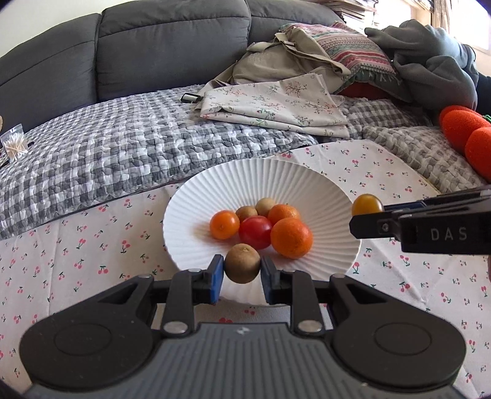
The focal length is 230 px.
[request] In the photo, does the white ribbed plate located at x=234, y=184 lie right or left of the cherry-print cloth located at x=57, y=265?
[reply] right
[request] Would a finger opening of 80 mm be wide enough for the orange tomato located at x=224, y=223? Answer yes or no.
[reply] yes
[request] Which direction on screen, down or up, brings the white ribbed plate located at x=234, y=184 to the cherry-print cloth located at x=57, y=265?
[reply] down
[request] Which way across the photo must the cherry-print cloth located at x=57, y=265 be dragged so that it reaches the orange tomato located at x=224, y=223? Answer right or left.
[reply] right
